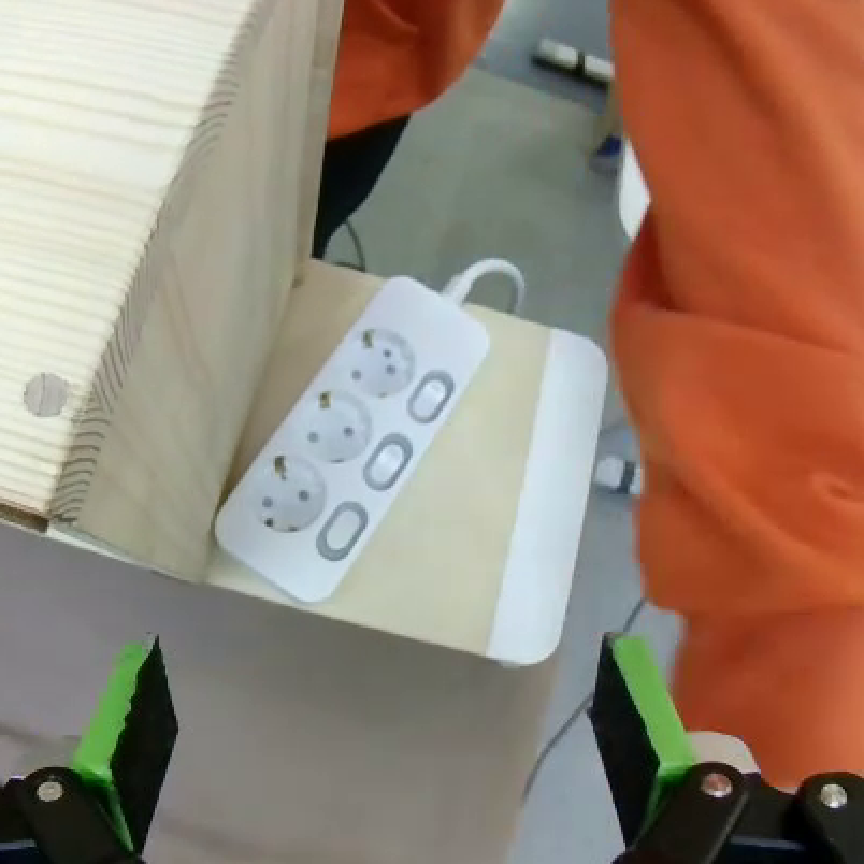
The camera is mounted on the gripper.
1. Longest visible extent of the white power strip?
Around 17.7 cm long.
2. Need depth of the white power strip from the camera.
37.8 cm.
3. Let's figure out how wide the white power strip is.
Maybe 7.2 cm.
